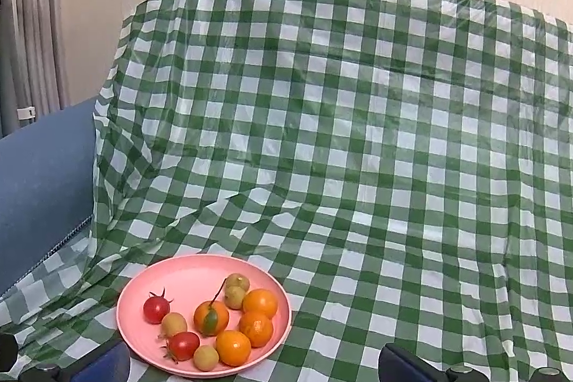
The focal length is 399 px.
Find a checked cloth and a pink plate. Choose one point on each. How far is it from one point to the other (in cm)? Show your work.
Checked cloth: at (418, 160), depth ≈ 65.4 cm
Pink plate: at (184, 279), depth ≈ 50.3 cm
Gap across the image ≈ 42.8 cm
Depth gap = 65.4 − 50.3 = 15.1 cm
Straight-line distance = √(gap across the image² + depth gap²) = √(42.8² + 15.1²) = 45.4 cm
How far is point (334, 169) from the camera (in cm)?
69.1
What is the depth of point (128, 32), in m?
0.704
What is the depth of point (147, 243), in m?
0.561
